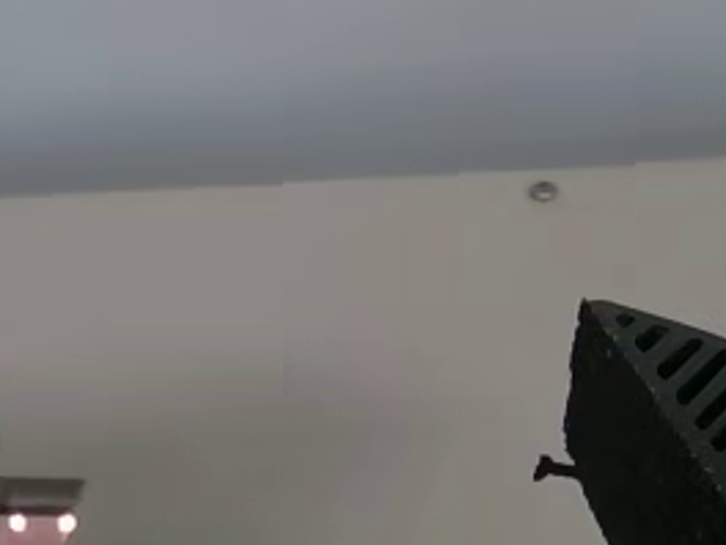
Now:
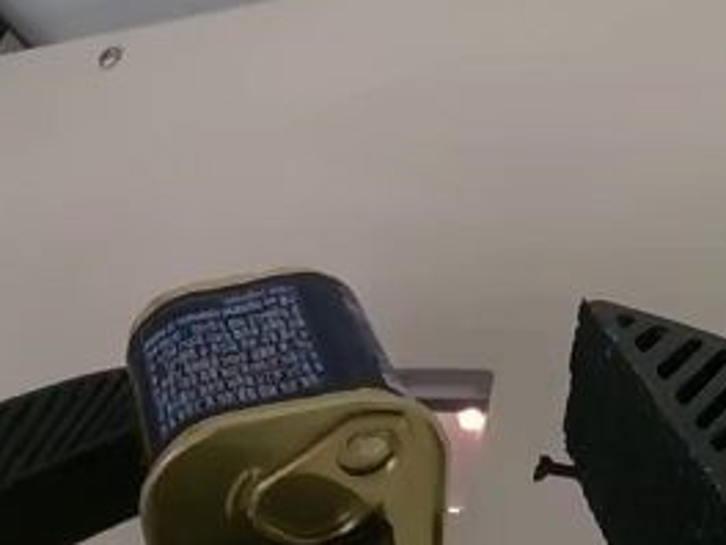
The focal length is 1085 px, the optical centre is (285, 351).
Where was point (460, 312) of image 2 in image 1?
[67, 438]
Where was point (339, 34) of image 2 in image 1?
[7, 230]
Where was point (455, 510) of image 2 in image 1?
out of view
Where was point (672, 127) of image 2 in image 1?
[236, 319]
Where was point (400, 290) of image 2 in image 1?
[23, 420]
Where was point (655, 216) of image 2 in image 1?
[216, 377]
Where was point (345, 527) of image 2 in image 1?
out of view
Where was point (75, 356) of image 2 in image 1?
out of view
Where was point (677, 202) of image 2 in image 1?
[232, 369]
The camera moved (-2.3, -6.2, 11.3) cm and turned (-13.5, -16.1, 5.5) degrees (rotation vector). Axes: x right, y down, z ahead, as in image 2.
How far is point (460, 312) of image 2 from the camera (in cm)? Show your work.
Match in image 1: (67, 438)
Lens distortion: small
With the camera's turn undone = (67, 438) rotated by (13.5, 16.1, -5.5) degrees = (372, 186)
Shift in y = 186 - 312 = -126 px
Pixels from centre = 186 - 351 = -165 px
Depth = (focal length × move down - pixels from centre × move ahead) / shift = (1085 × (-6.2) - (-165) × 11.3) / (-126) = (-6727 - (-1864.5)) / (-126) = -4862.5 / (-126) = 38.6 cm
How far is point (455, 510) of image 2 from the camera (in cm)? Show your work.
Match in image 1: out of view, so can't triangulate
Depth by eye ≈ 35.3 cm
